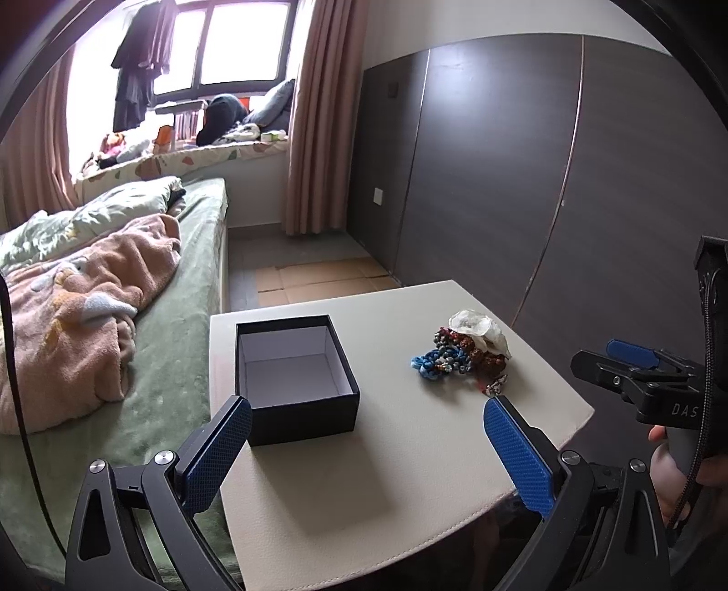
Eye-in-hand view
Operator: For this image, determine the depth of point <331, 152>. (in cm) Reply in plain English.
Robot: The camera sees point <331, 152> at a depth of 149.3 cm.
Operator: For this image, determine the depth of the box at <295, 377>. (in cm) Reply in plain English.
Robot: The camera sees the box at <295, 377> at a depth of 30.2 cm.
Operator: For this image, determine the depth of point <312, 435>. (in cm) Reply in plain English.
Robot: The camera sees point <312, 435> at a depth of 24.1 cm.
